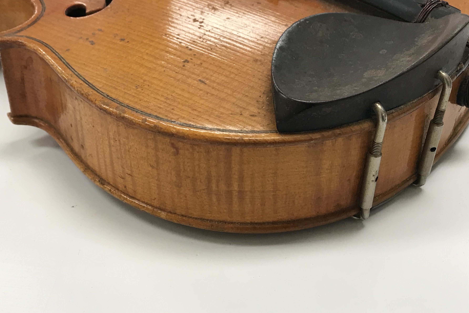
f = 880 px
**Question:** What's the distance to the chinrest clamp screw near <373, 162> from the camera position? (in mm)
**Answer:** About 310 mm from the camera.

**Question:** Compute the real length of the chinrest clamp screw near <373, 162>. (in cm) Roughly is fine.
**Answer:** It's 4 cm long.

